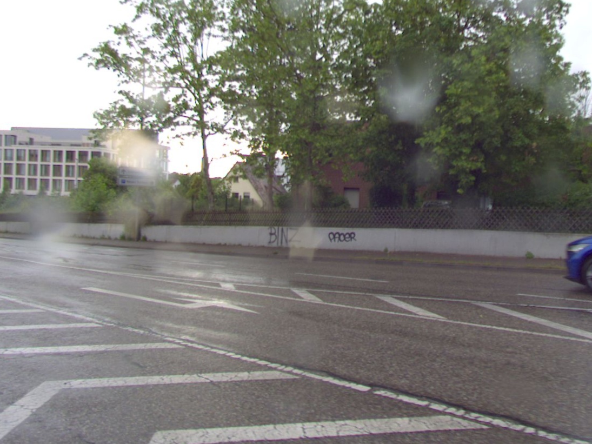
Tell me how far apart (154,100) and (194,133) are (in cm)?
373

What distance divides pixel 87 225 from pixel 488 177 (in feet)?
94.6

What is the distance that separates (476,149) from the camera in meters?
16.2

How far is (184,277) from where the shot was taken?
13528 mm

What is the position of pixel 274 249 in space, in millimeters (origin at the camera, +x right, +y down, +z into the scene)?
(-886, 1144, 23383)

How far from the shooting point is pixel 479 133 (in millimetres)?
15855

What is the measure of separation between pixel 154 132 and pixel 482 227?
58.2ft

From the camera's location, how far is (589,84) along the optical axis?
1746cm

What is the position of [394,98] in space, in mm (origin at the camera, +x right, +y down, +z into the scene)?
(3475, -4243, 18656)

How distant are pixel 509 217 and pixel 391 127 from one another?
199 inches

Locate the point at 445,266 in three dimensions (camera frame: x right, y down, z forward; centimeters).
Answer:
(419, 120, 1474)

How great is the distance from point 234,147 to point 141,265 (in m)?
11.6

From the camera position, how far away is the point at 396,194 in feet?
72.1

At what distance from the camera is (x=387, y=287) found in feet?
36.1

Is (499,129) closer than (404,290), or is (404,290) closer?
(404,290)

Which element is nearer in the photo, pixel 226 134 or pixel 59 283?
pixel 59 283

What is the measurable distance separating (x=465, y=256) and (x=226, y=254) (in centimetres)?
964

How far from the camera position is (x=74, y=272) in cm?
1499

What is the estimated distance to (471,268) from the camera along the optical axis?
14156 mm

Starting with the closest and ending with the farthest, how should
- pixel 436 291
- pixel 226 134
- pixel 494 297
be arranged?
pixel 494 297 → pixel 436 291 → pixel 226 134

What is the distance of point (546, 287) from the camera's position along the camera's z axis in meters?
10.4

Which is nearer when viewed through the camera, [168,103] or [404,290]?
[404,290]

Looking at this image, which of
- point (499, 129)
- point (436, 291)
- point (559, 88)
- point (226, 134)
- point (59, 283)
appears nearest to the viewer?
point (436, 291)
